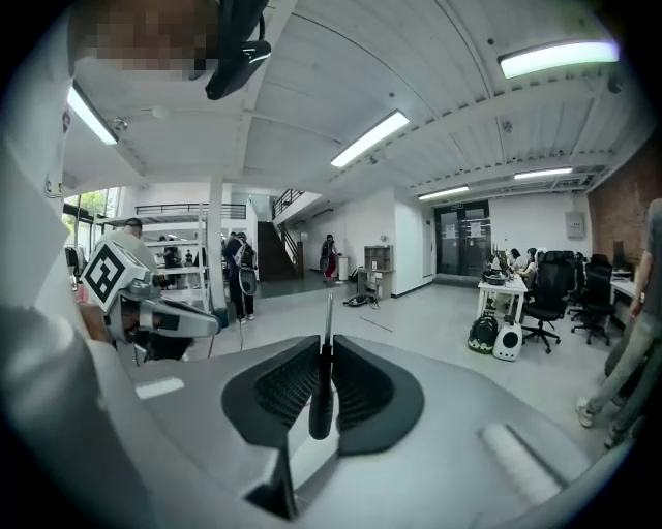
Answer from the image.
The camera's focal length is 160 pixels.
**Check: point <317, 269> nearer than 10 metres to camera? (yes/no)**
Yes

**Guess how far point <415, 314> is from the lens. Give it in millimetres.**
2830 millimetres

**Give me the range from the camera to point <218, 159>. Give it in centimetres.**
239.0 centimetres

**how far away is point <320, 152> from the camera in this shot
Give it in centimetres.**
264.1 centimetres

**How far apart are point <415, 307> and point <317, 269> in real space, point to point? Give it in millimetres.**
3872 millimetres

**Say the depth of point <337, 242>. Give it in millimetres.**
5622 millimetres

